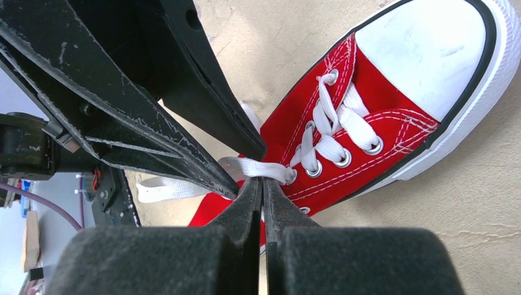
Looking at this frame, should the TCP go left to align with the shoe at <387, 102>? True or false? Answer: false
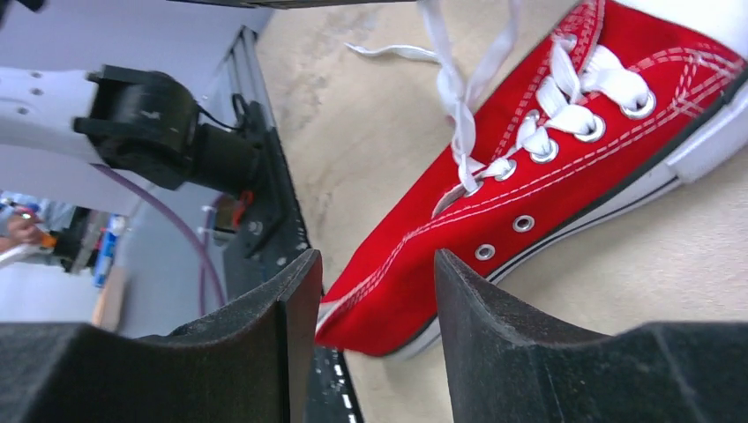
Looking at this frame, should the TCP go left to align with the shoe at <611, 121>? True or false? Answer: false
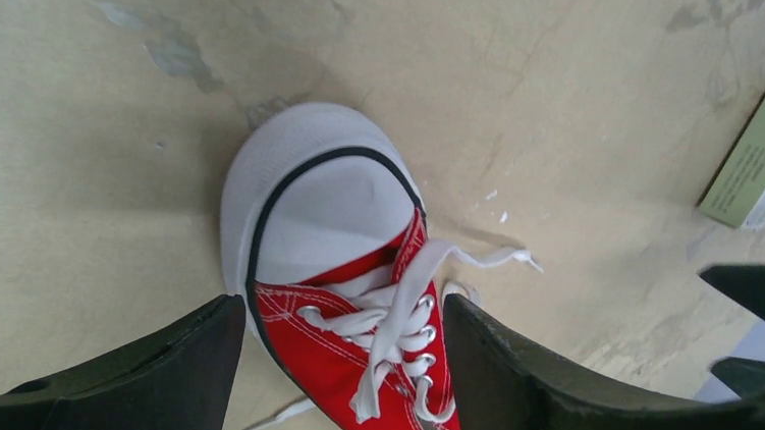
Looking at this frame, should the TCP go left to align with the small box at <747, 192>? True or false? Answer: false
